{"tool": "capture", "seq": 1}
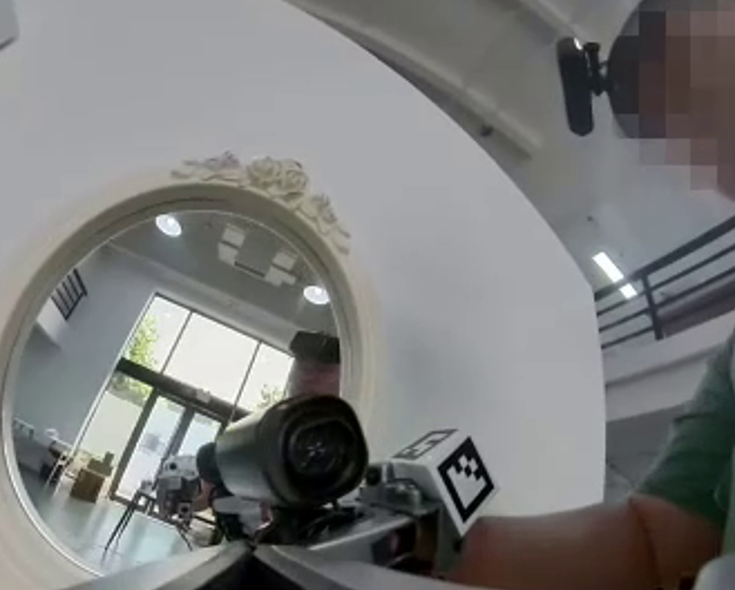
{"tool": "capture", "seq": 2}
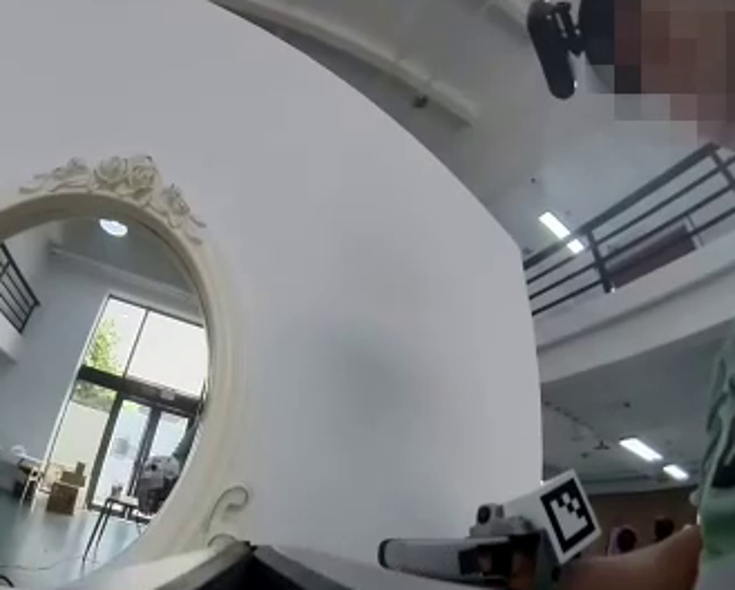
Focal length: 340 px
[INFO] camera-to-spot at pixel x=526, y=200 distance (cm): 488.2
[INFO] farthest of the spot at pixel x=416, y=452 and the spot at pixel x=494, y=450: spot at pixel x=494, y=450
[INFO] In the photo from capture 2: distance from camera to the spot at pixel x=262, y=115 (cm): 75.3
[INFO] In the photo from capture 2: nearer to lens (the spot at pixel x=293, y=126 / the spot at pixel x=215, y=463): spot at pixel x=215, y=463
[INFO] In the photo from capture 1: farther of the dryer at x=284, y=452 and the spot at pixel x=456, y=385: spot at pixel x=456, y=385
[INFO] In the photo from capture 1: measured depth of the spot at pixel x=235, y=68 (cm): 74.9
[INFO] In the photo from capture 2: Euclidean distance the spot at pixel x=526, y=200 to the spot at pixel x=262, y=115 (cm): 485.9
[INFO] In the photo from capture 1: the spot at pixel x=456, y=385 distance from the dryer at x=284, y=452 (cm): 48.4
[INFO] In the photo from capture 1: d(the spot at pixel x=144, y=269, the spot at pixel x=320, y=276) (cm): 27.7
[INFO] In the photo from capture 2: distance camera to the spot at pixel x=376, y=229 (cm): 76.2
